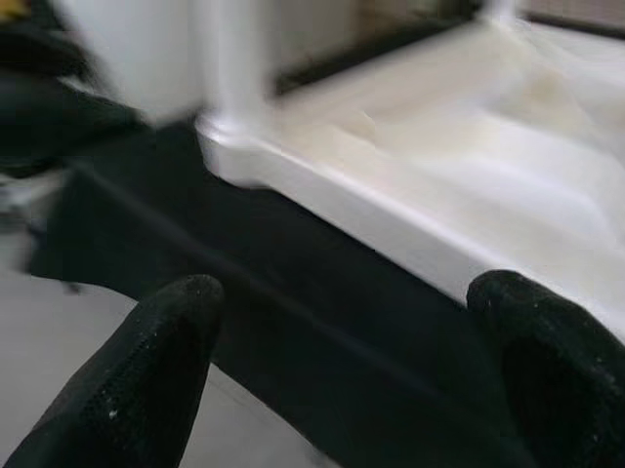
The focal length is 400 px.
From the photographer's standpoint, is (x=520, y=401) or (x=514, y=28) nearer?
(x=520, y=401)

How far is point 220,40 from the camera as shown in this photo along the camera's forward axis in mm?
245

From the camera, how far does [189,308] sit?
8.0 cm

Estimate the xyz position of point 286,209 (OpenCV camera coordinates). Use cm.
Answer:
(-1.7, -1.6, 27.0)

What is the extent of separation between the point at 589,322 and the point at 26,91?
1094 millimetres

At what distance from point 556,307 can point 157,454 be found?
7.6 centimetres

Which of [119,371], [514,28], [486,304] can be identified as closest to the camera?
[119,371]

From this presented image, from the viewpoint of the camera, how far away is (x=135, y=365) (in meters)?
0.064

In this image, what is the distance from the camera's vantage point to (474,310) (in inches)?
3.86

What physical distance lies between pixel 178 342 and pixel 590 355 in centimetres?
7.0

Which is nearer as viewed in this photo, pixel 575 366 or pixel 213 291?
pixel 575 366

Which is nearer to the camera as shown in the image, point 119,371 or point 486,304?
point 119,371

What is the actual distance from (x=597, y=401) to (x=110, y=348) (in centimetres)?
7.9

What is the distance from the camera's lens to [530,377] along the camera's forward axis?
0.075m

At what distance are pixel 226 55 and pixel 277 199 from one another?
0.099 metres

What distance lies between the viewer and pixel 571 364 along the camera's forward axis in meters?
0.065

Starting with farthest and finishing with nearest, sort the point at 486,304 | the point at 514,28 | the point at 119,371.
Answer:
the point at 514,28
the point at 486,304
the point at 119,371

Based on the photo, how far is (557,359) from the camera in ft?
0.223

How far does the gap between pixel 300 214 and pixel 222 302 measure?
0.566ft

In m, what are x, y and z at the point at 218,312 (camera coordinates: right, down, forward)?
(-0.022, 0.019, 0.094)

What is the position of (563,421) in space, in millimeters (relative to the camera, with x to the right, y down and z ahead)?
(43, 32, 67)

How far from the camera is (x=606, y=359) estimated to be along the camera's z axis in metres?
0.062

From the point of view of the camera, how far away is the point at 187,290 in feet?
0.286
